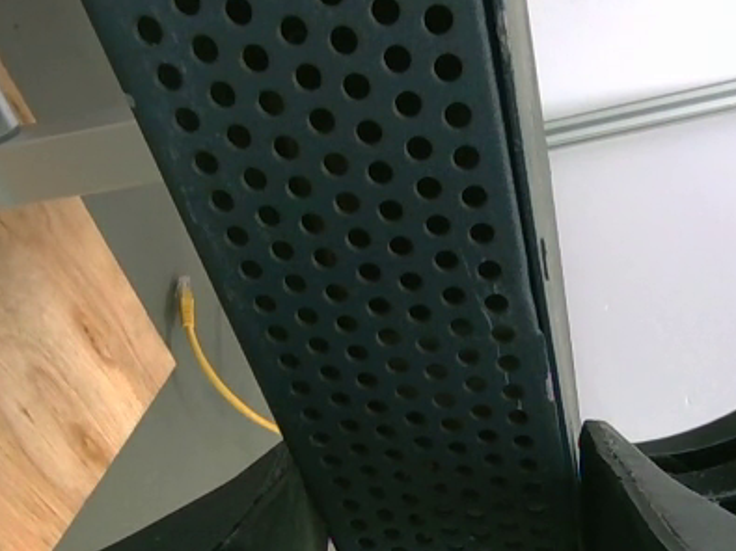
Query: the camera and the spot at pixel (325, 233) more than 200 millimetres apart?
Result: No
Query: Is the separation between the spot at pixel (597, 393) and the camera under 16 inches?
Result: No
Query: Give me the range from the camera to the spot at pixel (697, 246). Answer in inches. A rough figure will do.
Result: 35 inches
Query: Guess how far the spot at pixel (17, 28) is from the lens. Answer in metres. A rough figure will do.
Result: 0.48 metres
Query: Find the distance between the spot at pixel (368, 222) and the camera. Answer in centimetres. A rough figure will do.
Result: 9 centimetres
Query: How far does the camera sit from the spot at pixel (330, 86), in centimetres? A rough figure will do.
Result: 8 centimetres
